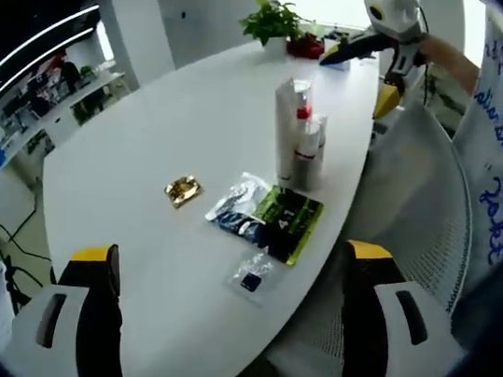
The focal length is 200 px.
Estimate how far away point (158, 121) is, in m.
0.631
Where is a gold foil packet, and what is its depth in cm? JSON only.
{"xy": [186, 188], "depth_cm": 37.7}
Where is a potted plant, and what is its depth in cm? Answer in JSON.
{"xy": [273, 24], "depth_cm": 81.4}
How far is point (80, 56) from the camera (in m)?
3.702
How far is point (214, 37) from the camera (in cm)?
255.1
